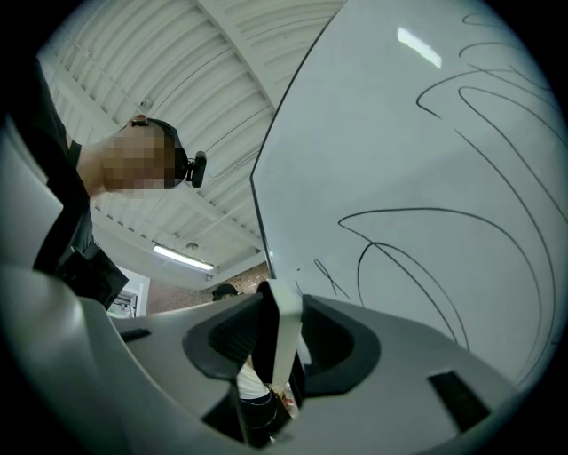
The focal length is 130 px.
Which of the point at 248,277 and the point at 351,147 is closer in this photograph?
the point at 351,147

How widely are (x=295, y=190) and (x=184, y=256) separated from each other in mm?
2602

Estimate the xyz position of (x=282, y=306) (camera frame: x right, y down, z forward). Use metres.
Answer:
(0.000, 0.062, 0.095)

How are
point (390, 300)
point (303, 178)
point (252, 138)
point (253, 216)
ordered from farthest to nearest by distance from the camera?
point (253, 216), point (252, 138), point (303, 178), point (390, 300)

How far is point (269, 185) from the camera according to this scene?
0.344 metres

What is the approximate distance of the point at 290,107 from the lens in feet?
0.947

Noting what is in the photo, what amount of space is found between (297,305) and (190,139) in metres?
1.880

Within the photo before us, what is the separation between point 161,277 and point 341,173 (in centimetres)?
391.0

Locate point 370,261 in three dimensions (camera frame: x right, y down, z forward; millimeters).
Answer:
(83, 33, 111)

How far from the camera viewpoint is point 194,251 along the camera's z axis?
266.9cm

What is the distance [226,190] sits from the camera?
6.156ft

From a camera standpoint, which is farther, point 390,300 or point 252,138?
point 252,138

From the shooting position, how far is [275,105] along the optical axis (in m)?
1.082

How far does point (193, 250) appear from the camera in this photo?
6.651 ft

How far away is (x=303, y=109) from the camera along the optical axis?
0.763 ft

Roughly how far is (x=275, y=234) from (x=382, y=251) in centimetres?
21.0

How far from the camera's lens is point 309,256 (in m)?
0.187
